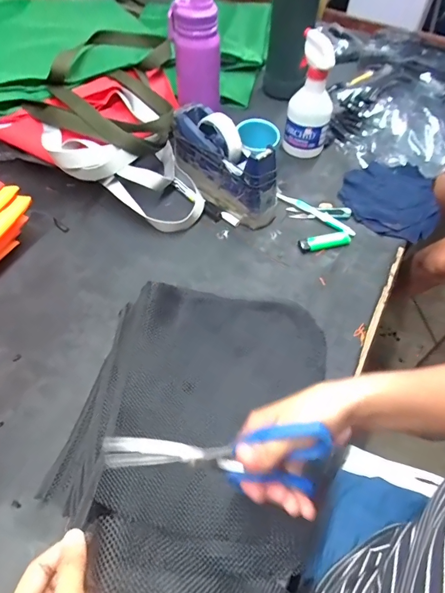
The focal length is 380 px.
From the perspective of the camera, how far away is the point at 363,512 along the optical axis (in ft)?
1.452

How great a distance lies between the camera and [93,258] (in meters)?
0.565

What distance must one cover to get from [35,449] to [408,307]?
4.706 feet

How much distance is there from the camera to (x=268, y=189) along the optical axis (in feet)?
1.879

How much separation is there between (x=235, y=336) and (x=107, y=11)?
2.934 ft

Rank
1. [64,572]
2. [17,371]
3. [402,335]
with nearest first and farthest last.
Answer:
[64,572], [17,371], [402,335]

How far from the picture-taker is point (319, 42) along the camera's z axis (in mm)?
587

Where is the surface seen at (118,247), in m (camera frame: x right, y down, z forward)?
(-0.158, -0.074, 0.576)

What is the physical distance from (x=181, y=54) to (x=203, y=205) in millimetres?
272

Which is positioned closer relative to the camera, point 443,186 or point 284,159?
point 284,159

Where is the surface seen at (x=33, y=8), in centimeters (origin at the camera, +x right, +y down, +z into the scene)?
(-42.8, -65.5, 86.4)

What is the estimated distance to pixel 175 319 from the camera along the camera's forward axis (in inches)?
19.51

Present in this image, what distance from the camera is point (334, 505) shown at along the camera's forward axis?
1.475 ft

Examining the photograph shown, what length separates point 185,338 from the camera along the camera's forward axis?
1.602 feet

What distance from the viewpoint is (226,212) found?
0.619 m

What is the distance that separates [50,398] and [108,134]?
0.416 meters

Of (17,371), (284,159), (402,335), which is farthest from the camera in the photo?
(402,335)

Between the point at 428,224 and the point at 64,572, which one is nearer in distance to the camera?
the point at 64,572

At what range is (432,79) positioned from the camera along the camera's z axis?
0.867m

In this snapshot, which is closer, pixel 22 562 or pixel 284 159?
pixel 22 562

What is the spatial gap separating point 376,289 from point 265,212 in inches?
7.99

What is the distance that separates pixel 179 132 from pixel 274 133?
6.29 inches

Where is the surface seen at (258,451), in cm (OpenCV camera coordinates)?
(2.7, 11.4, 28.2)
